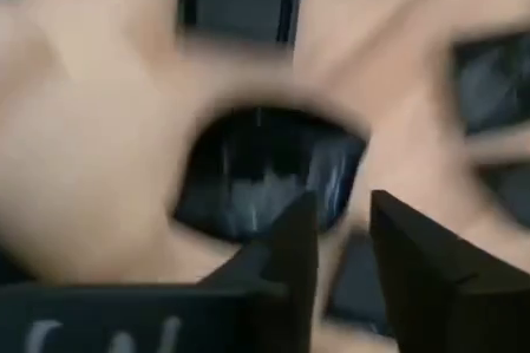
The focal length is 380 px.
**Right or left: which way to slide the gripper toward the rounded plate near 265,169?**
left

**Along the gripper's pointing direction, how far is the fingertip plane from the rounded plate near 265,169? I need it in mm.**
about 88 mm

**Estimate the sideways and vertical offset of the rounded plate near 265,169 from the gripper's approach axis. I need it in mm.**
left by 35 mm, then down by 26 mm

